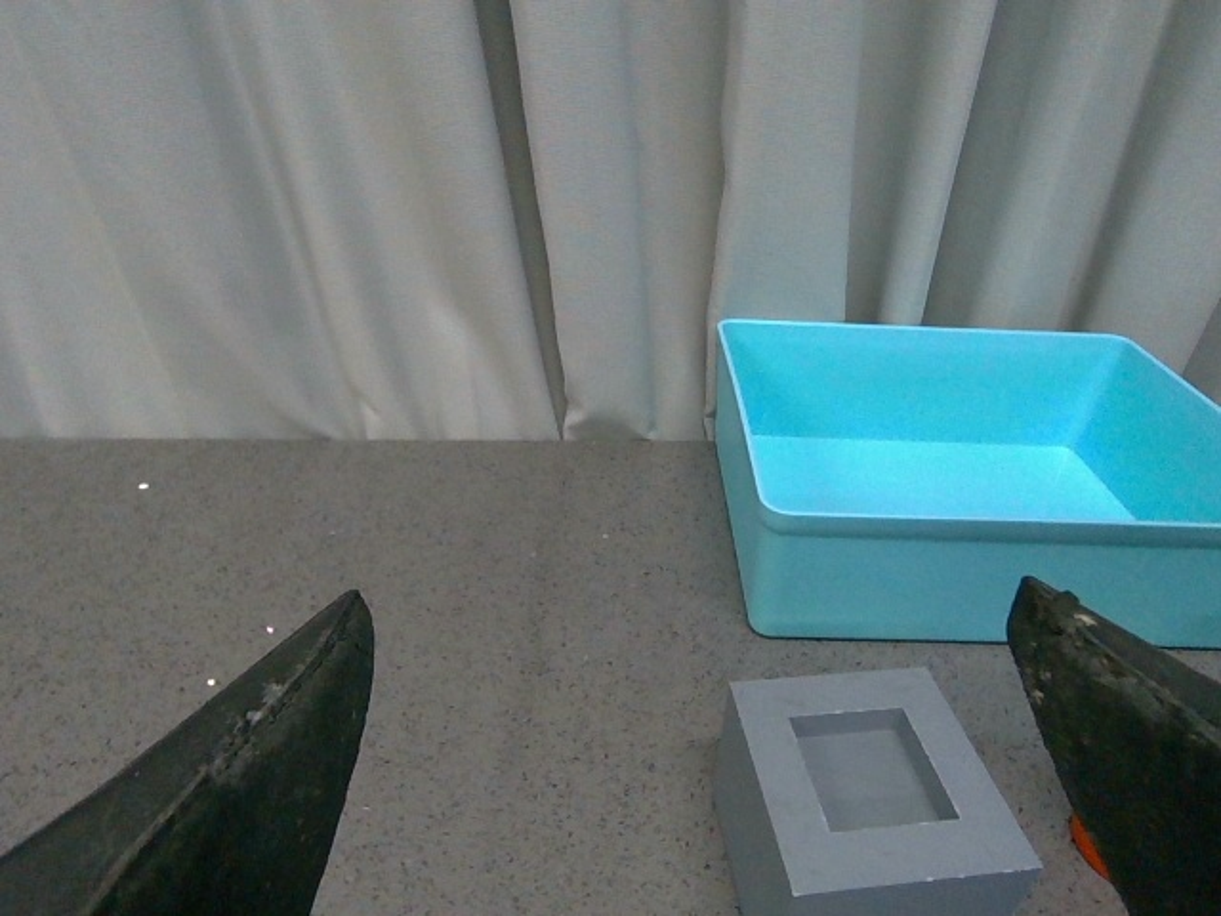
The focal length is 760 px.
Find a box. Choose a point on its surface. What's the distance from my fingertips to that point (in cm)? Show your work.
Where the fingertips would meet: pixel (686, 607), depth ≈ 10.2 cm
Box: pixel (859, 800), depth ≈ 29.6 cm
Ahead = object depth − fingertip depth = 29.6 − 10.2 = 19.4 cm
Right of the fingertips ≈ 8.7 cm
Down from the fingertips ≈ 11.1 cm
Straight-line distance = √(ahead² + right² + down²) = √(19.4² + 8.7² + 11.1²) = 24.0 cm
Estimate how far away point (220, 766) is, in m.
0.07
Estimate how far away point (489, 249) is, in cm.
53.1
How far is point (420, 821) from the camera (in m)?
0.35
